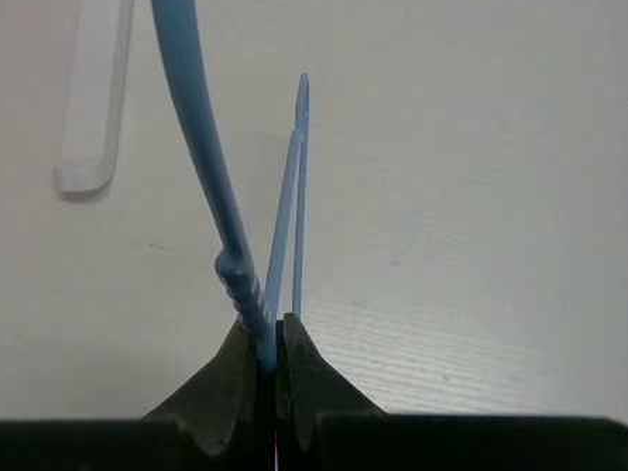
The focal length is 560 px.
### How far is it from point (459, 423) over to point (484, 66)? Measure in metres. Roughly is fine. Format: JSON
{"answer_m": 0.39}

### Which is the far one, point (459, 423) or point (607, 31)? Format: JSON
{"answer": "point (607, 31)"}

### I'd like the distance from the camera to point (484, 66). Measure in metres. Roughly is fine. Format: JSON
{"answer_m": 0.39}

### the camera and point (52, 66) less than 0.9 m apart? Format: JSON
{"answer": true}

### How much distance separates the camera from point (263, 124)? Measure in metres. Roughly is fine. Format: JSON
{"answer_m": 0.37}

